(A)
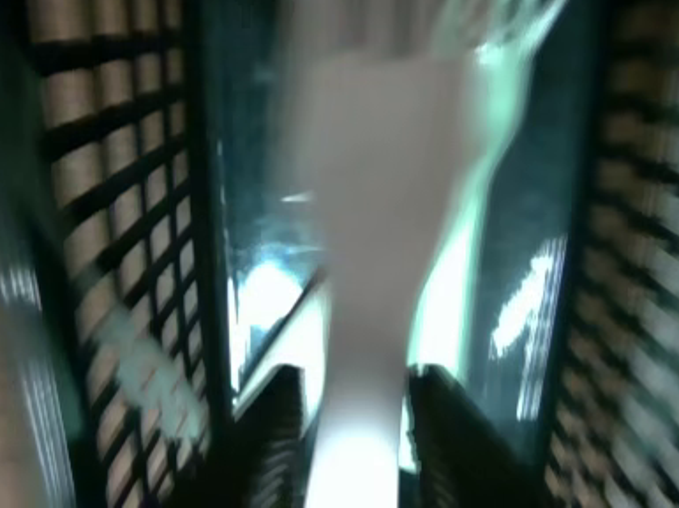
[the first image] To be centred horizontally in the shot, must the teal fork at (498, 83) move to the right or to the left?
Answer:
left
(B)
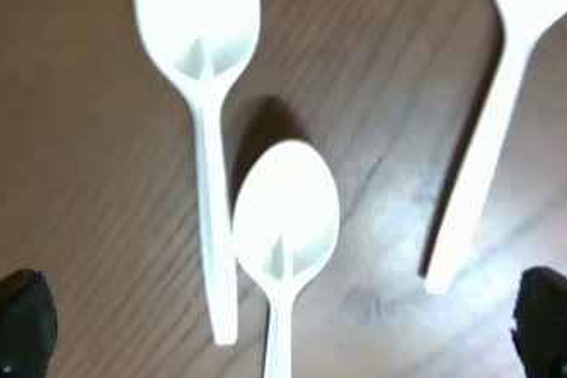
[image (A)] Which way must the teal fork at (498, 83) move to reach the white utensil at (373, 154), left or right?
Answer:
left
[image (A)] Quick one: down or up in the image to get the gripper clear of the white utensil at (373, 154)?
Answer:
down
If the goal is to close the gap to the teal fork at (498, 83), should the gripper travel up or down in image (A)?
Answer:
up
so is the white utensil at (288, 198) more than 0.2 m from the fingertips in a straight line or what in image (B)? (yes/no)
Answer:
no
